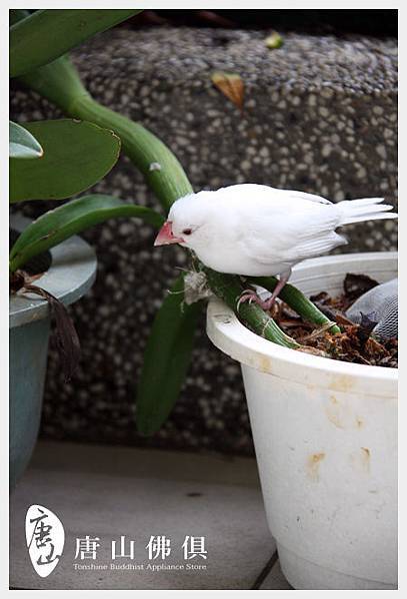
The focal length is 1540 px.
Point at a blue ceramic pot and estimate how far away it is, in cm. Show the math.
Location: (35, 340)
Opposite edges: (11, 488), (69, 239)
Apparent span = sqrt((69 - 11)**2 + (488 - 239)**2) = 256 px
True span ~ 16.1 cm
Depth = focal length * true span / apparent span = 1540 * 16.1 / 256 = 96.9 cm
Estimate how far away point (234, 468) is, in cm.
112.1
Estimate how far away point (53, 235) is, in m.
0.968
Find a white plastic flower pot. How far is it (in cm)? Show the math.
Location: (324, 444)
Opposite edges: (294, 271), (348, 588)
Apparent span = sqrt((348 - 294)**2 + (588 - 271)**2) = 322 px
True span ~ 17.8 cm
Depth = focal length * true span / apparent span = 1540 * 17.8 / 322 = 85.1 cm
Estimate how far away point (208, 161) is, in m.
1.085
